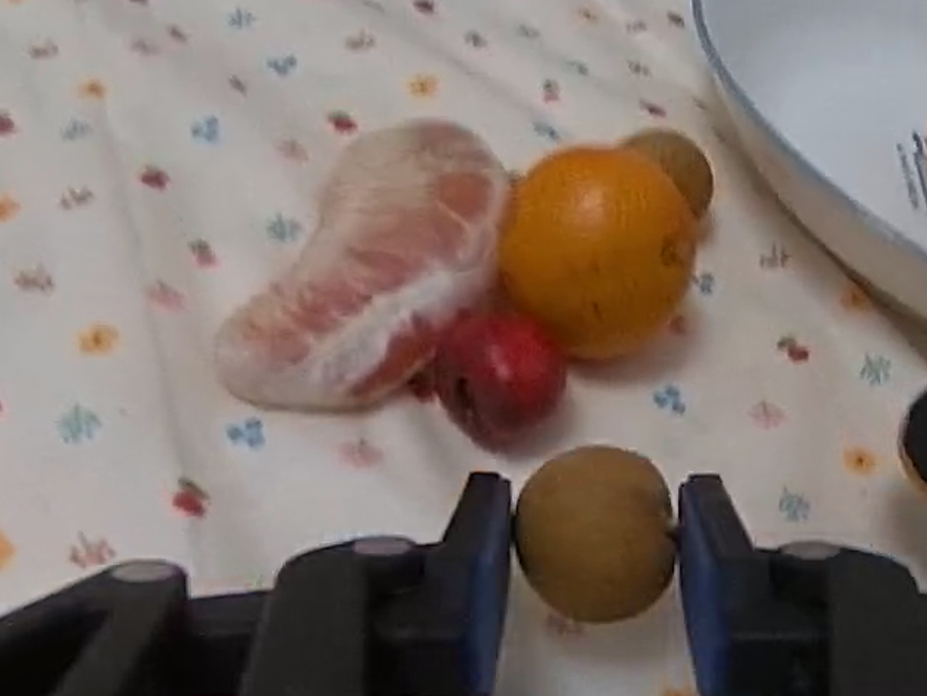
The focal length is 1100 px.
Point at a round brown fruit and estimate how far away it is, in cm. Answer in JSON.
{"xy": [593, 517], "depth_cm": 14.0}
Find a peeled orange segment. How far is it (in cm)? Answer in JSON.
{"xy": [396, 258], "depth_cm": 21.6}
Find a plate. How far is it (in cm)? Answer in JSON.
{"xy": [837, 38], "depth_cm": 35.8}
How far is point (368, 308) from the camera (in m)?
0.21
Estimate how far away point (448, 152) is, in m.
0.25
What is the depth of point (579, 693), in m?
0.17
